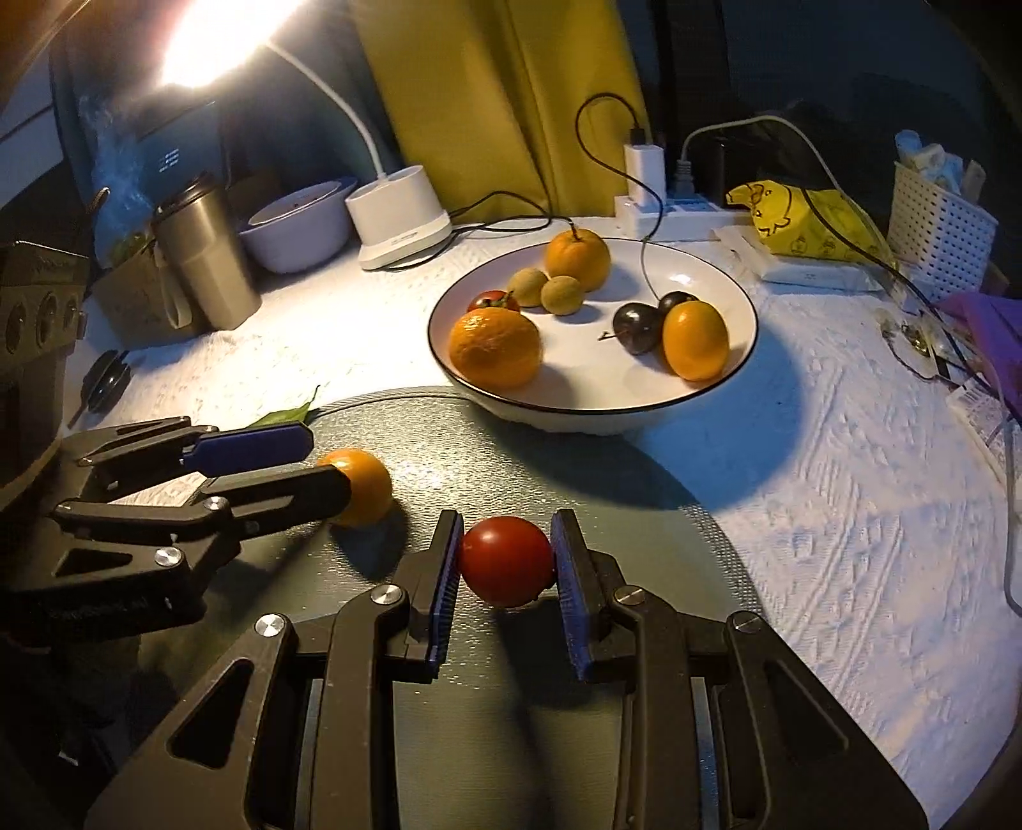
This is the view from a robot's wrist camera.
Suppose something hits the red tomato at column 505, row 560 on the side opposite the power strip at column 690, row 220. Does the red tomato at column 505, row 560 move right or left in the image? right
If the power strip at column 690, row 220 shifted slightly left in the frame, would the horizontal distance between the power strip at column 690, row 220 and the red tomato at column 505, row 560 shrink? yes
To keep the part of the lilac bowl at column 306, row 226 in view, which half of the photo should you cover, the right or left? right
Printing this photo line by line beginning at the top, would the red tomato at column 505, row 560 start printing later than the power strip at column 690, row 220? yes
